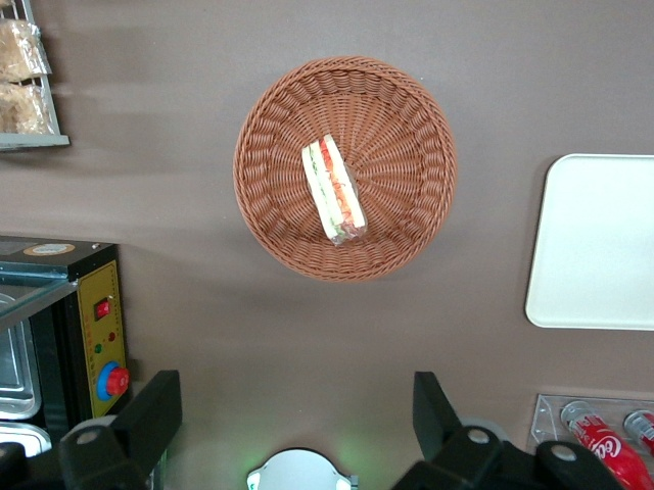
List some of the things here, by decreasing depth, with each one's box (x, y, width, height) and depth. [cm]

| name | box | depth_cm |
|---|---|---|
| red soda can | [561, 401, 93, 89] | 61.5 |
| white tray | [525, 154, 129, 176] | 59.5 |
| metal food pan | [0, 423, 51, 34] | 57.2 |
| brown wicker basket | [234, 56, 223, 226] | 54.5 |
| packaged bread | [0, 83, 53, 51] | 53.3 |
| black toaster oven | [0, 236, 130, 218] | 52.5 |
| wrapped sandwich | [301, 135, 66, 110] | 47.1 |

